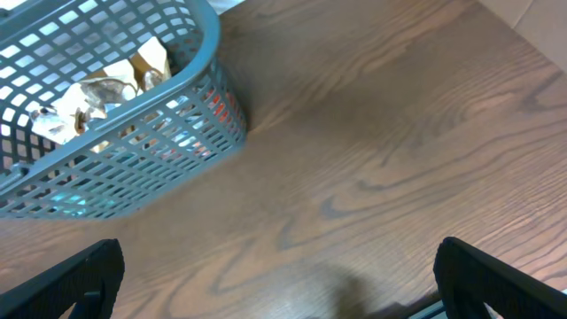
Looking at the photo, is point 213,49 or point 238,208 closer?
point 213,49

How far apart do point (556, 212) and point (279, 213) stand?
0.425 metres

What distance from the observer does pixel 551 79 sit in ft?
1.612

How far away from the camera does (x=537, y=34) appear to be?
50.2 centimetres

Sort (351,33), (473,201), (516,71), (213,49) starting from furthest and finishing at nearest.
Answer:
(351,33) → (516,71) → (473,201) → (213,49)

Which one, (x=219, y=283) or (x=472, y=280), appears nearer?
(x=472, y=280)

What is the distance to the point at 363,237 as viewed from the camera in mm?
471

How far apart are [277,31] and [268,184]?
36.1 centimetres

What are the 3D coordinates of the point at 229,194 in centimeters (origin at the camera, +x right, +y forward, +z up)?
(-9.7, 54.7, -6.9)

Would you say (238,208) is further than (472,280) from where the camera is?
Yes

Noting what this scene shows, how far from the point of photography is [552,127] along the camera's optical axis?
1.529 ft

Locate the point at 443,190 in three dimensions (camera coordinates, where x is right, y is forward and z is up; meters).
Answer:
(0.267, 0.469, -0.052)

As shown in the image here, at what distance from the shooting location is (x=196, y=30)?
561 mm

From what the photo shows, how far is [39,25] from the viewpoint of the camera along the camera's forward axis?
0.454 meters

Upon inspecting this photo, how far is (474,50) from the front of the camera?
21.22 inches

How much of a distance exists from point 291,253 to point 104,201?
325mm

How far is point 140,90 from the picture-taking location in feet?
1.639

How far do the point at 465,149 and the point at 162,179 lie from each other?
528 millimetres

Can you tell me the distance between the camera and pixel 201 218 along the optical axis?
543mm

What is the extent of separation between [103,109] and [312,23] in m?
0.460

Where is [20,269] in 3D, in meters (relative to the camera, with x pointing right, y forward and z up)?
(-0.537, 0.589, -0.231)

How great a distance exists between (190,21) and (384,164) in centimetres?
45.1

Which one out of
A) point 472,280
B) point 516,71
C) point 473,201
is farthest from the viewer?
point 516,71
